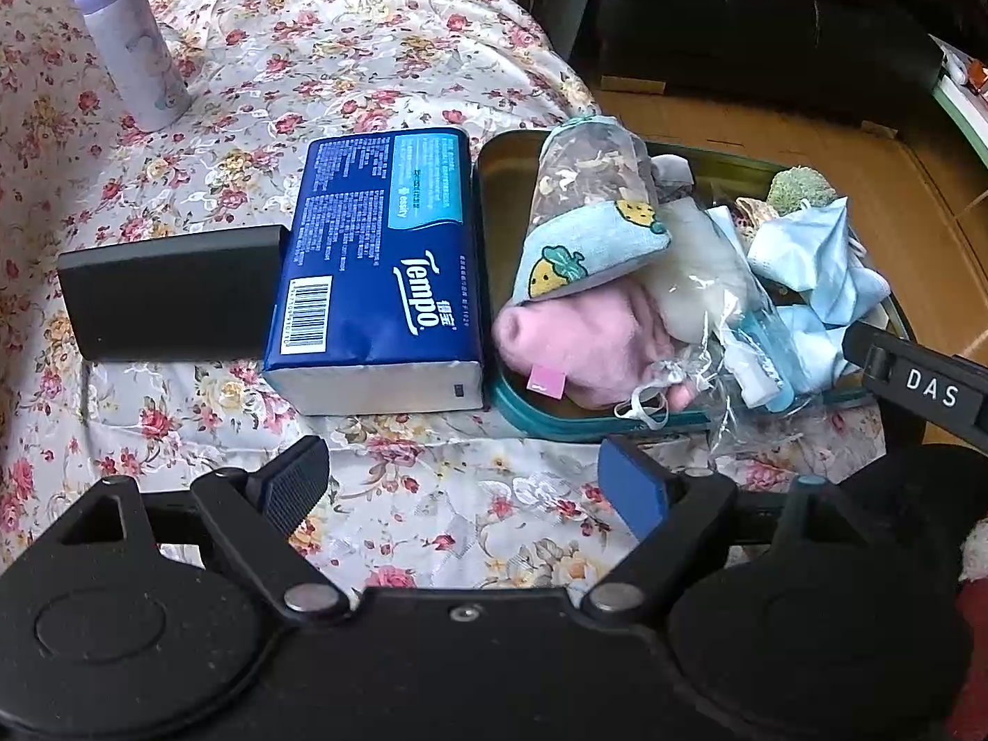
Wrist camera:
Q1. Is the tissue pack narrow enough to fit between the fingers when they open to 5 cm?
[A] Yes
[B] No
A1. [B] No

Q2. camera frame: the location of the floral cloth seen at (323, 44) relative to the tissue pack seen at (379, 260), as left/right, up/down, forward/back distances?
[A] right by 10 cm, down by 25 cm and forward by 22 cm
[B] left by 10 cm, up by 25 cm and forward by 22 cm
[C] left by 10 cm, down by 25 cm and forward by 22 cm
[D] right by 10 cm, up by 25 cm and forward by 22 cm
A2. [B] left by 10 cm, up by 25 cm and forward by 22 cm

